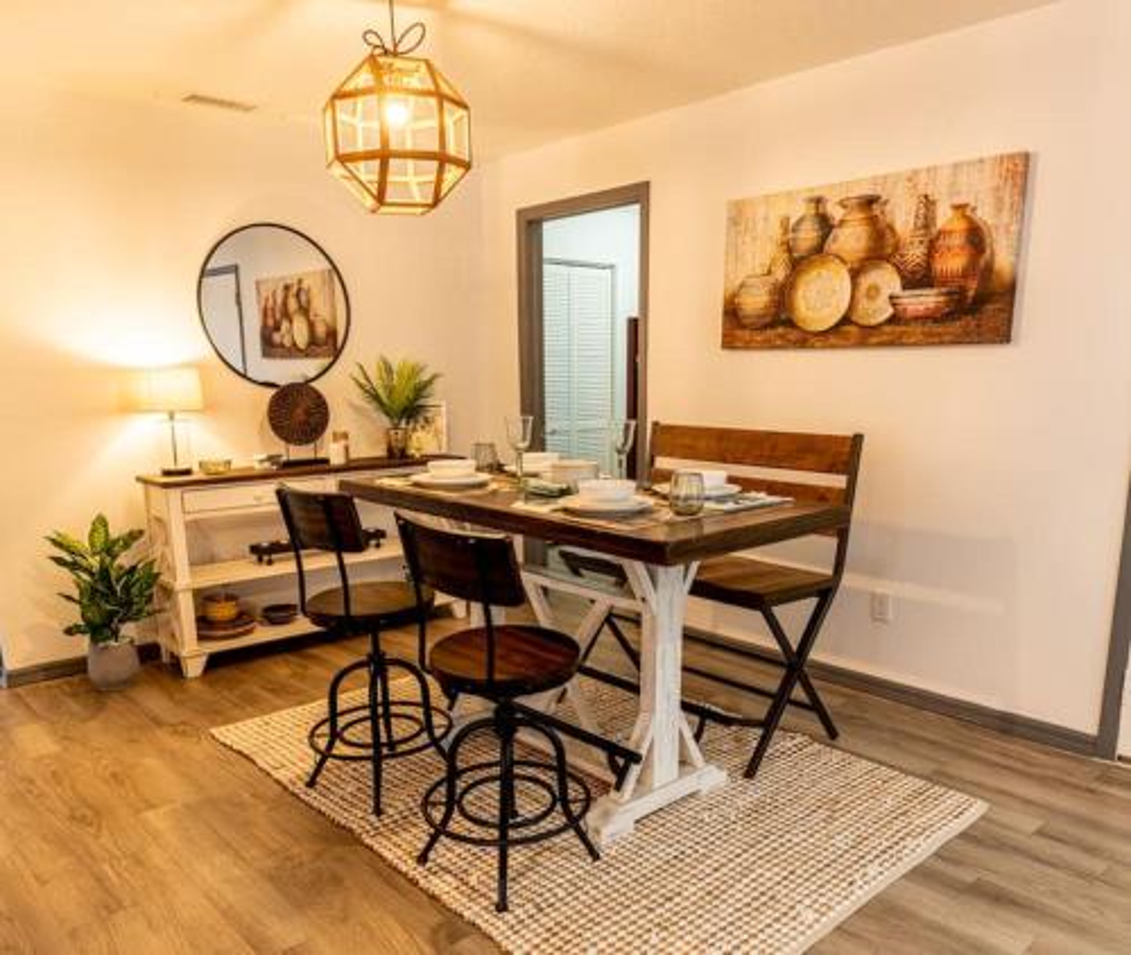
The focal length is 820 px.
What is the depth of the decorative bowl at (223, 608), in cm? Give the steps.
Endpoints: (200, 608), (241, 608)
Actual span ≈ 17.8 cm
Span in the image = 241 − 200 = 41 px
Distance from the camera = focal length × actual span / span in the image = 820 × 17.8 / 41 = 356.0 cm
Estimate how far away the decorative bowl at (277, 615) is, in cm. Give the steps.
Endpoints: (260, 615), (298, 613)
Actual span ≈ 17.2 cm
Span in the image = √((298 − 260)² + (615 − 613)²) = 38 px
Distance from the camera = focal length × actual span / span in the image = 820 × 17.2 / 38 = 371.2 cm
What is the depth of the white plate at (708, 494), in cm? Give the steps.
Endpoints: (651, 490), (741, 492)
Actual span ≈ 26.5 cm
Span in the image = √((741 − 651)² + (492 − 490)²) = 90 px
Distance from the camera = focal length × actual span / span in the image = 820 × 26.5 / 90 = 241.4 cm
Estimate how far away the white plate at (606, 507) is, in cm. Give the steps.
Endpoints: (560, 504), (653, 508)
Actual span ≈ 24.7 cm
Span in the image = √((653 − 560)² + (508 − 504)²) = 93 px
Distance from the camera = focal length × actual span / span in the image = 820 × 24.7 / 93 = 217.8 cm
